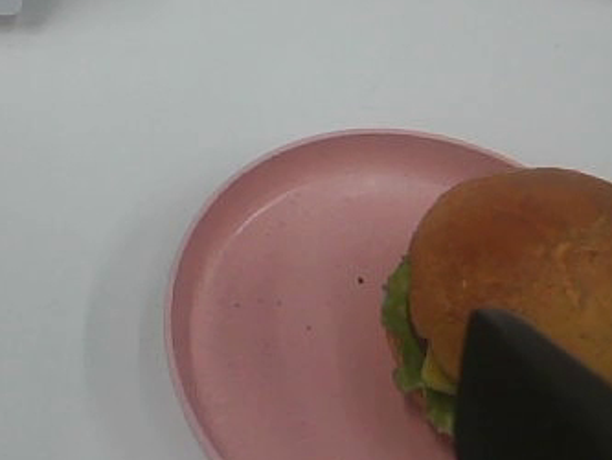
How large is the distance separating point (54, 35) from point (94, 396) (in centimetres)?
21.7

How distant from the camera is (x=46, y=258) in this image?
1.311ft

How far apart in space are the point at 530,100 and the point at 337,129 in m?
0.10

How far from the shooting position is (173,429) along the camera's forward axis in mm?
361

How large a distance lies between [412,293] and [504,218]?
1.71 inches

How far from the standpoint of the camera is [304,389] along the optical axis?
1.233ft

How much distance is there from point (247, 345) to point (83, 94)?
16.6 cm

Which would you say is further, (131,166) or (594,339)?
(131,166)

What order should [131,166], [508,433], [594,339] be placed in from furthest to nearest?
[131,166] → [594,339] → [508,433]

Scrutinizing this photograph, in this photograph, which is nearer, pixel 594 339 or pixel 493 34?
pixel 594 339

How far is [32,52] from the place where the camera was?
477 millimetres

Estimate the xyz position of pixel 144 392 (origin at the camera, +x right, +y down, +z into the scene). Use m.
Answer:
(-0.064, 0.064, 0.369)

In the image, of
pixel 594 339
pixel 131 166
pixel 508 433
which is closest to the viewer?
pixel 508 433

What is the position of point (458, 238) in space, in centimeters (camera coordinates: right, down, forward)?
(5.4, 0.2, 34.1)

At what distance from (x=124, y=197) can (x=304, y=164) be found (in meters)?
0.09

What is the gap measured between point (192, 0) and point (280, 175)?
0.14 meters

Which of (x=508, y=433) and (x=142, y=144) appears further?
(x=142, y=144)

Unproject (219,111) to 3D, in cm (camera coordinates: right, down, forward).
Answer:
(-4.4, -6.0, 46.4)

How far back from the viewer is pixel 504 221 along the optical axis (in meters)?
0.34

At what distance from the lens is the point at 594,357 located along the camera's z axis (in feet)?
1.04

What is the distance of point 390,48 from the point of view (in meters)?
0.51

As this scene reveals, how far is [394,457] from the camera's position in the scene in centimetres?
36.4

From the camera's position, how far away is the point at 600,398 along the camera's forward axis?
10.7 centimetres
